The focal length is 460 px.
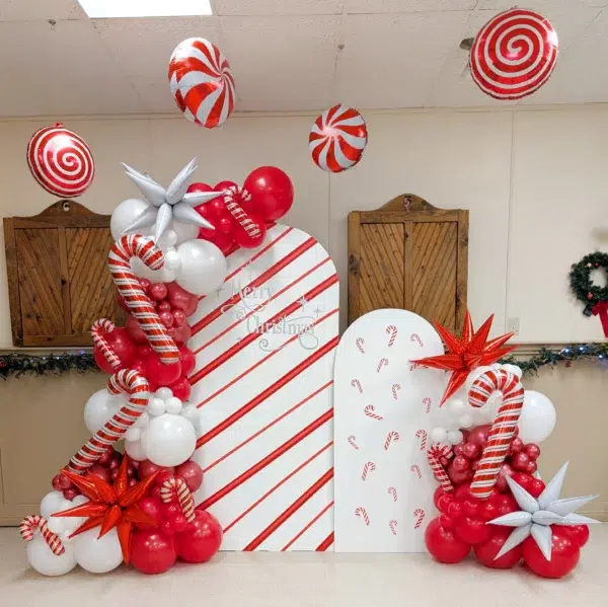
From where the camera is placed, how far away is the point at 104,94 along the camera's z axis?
2916mm

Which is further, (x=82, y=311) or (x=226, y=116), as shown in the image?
(x=82, y=311)

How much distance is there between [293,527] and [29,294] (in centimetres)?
229

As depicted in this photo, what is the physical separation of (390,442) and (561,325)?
1560 millimetres

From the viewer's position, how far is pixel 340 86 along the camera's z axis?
112 inches

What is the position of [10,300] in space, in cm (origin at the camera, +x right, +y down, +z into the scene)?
(-198, -2, 313)

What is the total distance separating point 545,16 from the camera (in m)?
2.23

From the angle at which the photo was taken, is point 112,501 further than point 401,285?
No

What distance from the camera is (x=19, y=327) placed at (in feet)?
10.3

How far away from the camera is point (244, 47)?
2428mm

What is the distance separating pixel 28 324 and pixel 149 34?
201cm

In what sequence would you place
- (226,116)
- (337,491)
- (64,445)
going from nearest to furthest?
(226,116)
(337,491)
(64,445)

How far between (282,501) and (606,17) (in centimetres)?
303

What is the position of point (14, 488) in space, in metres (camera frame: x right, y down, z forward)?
(-2.03, 1.30, 3.26)

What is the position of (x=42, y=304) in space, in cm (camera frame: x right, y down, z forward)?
(-177, 1, 312)

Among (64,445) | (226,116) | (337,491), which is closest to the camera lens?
(226,116)

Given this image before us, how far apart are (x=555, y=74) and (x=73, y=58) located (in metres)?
2.76

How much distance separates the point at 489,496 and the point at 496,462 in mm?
190

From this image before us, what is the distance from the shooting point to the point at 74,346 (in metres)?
3.13

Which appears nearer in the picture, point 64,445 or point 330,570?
point 330,570

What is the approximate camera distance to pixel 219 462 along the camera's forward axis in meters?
2.70

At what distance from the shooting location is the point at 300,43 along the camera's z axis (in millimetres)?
2391

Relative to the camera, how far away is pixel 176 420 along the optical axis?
242 centimetres
